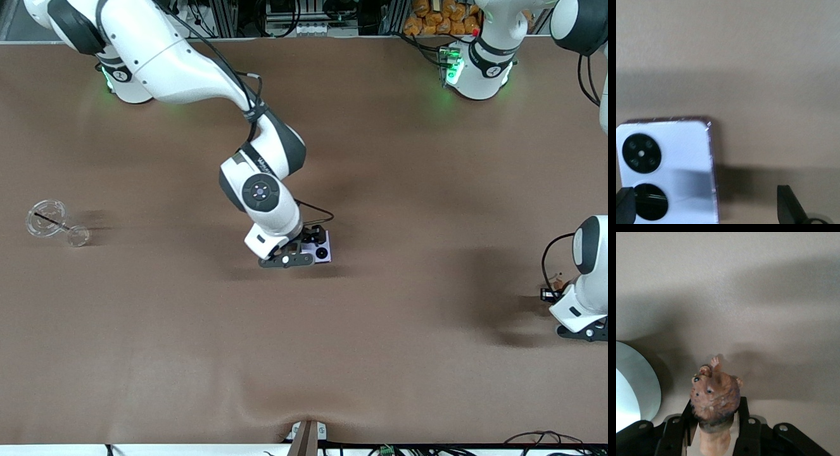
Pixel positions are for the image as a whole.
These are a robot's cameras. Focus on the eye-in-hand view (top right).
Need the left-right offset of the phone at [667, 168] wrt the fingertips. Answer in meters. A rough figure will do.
0.03 m left

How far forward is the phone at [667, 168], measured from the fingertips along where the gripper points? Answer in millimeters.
8 mm

